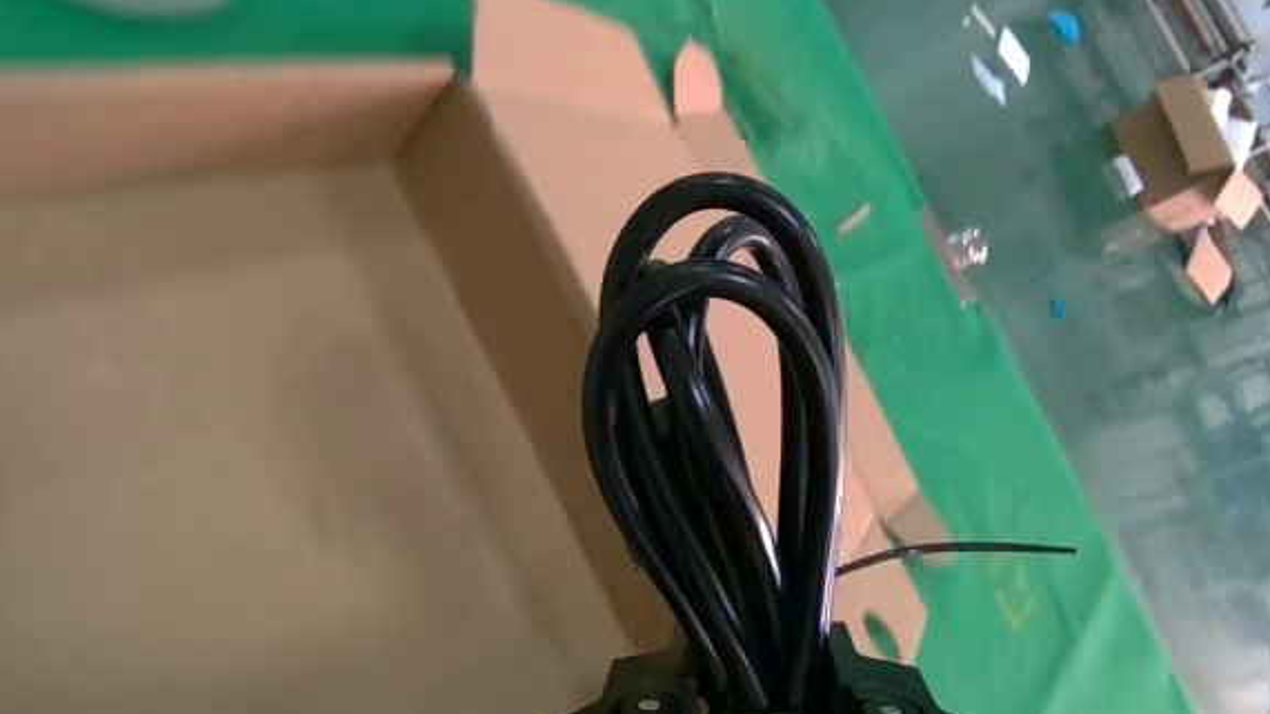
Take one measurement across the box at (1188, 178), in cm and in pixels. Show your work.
Physical span ≈ 59.4 cm
Edge pixels: (1146, 102), (1212, 220)
Span in the image = √((1212 - 1146)² + (220 - 102)²) = 135 px
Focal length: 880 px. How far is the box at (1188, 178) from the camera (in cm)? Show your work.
Depth = focal length · physical span / span in the image = 880 · 59.4 / 135 = 387.2 cm
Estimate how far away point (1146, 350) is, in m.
3.442
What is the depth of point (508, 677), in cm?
27.3
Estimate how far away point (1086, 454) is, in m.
2.710
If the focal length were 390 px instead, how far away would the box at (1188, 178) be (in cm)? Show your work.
Depth = focal length · physical span / span in the image = 390 · 59.4 / 135 = 171.6 cm
